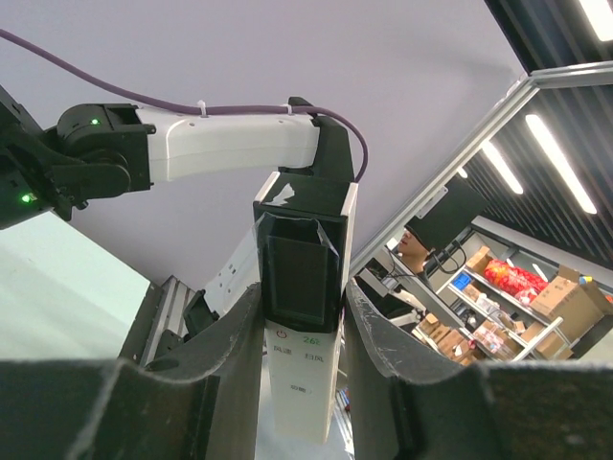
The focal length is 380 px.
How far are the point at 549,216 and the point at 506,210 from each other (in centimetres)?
47.7

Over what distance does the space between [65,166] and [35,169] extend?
2.4cm

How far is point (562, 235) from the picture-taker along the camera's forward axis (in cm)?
417.4

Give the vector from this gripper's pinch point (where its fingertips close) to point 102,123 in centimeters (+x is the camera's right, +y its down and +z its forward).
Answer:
(-16.8, -10.8, 15.4)

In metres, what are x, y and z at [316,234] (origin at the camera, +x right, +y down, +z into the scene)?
(0.002, 0.000, 0.111)

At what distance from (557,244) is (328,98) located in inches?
175.48

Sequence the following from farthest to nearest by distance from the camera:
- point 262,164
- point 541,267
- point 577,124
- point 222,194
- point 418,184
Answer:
point 541,267
point 577,124
point 418,184
point 222,194
point 262,164

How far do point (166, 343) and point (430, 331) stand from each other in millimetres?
4315

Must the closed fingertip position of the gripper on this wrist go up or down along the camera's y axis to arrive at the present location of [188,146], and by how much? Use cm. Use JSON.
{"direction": "up", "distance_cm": 9.7}

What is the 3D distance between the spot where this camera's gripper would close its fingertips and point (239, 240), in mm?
721

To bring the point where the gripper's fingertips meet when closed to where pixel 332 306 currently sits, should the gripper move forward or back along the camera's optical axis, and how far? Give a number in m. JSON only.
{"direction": "back", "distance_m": 0.022}

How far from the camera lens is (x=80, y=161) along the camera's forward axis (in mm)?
292

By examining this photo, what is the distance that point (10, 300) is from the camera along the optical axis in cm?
45.8

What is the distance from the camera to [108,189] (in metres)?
0.310

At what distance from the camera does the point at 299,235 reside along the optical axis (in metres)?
0.112

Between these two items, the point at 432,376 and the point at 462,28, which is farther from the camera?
the point at 462,28

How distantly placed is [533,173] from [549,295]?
1244 millimetres

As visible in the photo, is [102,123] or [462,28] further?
[462,28]

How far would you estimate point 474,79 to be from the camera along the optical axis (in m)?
0.858

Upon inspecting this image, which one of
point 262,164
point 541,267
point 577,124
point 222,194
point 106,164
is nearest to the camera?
point 106,164

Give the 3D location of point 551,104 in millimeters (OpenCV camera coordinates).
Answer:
(1789, -949, 2746)

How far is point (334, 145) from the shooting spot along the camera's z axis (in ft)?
1.356

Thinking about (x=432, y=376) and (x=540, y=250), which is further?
(x=540, y=250)

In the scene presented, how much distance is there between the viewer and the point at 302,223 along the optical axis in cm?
11.0

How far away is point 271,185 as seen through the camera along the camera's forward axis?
0.120 m

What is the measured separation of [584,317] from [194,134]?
4.489 metres

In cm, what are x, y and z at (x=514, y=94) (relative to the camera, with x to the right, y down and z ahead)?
(48.5, -32.8, 87.8)
